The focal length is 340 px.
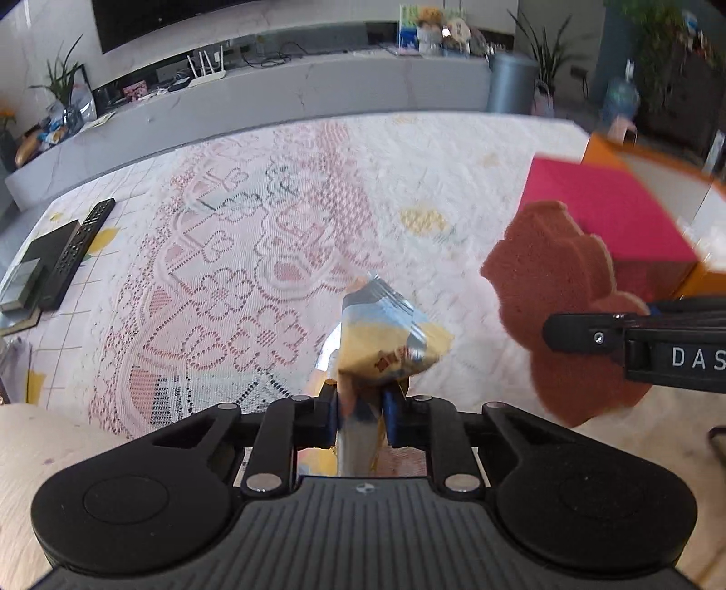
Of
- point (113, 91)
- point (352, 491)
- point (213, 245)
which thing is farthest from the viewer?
point (113, 91)

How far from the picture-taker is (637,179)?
8.52 inches

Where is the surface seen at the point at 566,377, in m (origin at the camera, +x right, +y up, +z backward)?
(0.111, -0.039, -0.157)

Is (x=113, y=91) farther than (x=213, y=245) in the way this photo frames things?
Yes

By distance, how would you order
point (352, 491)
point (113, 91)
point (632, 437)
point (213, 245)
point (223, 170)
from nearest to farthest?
point (352, 491) → point (632, 437) → point (213, 245) → point (223, 170) → point (113, 91)

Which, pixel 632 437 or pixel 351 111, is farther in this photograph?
pixel 351 111

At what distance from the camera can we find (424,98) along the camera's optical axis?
152.9 cm

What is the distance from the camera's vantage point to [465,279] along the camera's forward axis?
301 mm

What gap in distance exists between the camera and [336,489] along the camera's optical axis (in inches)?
2.38

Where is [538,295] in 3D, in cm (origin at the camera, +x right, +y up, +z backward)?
(9.5, 0.5, -16.6)

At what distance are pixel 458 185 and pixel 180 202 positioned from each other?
370mm

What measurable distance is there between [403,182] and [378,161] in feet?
0.20

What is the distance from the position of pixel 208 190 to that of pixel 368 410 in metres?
0.41

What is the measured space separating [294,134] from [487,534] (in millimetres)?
578

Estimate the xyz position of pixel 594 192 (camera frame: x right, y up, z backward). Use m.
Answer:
(0.169, 0.083, -0.195)

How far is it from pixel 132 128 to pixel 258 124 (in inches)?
28.24

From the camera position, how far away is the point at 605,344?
11.2 cm

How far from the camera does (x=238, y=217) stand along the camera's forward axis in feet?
1.23

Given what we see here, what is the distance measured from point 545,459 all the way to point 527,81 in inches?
72.60

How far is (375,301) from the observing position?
14.1 cm

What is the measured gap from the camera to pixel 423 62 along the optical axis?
136.7cm

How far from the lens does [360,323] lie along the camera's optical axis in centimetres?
13.4

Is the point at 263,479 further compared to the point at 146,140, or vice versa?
the point at 146,140
